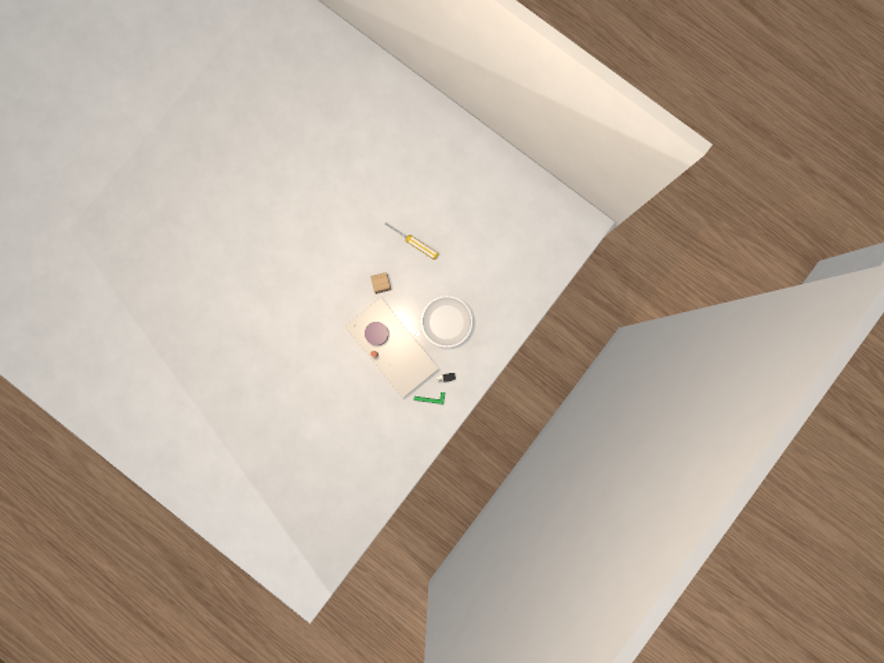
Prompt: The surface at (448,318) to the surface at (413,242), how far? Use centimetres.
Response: 17.6 cm

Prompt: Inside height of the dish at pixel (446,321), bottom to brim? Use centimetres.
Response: 1.7 cm

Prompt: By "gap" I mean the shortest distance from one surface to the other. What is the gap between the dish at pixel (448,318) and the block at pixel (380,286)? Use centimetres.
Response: 8.2 cm

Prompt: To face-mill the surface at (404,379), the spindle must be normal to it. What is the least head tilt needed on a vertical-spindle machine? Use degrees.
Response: 0 deg

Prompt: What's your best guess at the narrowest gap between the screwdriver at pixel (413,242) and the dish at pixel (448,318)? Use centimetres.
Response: 8.2 cm

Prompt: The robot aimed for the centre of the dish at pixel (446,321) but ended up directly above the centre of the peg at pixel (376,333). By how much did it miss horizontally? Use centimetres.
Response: 14.7 cm

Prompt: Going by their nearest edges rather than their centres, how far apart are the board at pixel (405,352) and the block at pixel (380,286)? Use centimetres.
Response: 1.1 cm

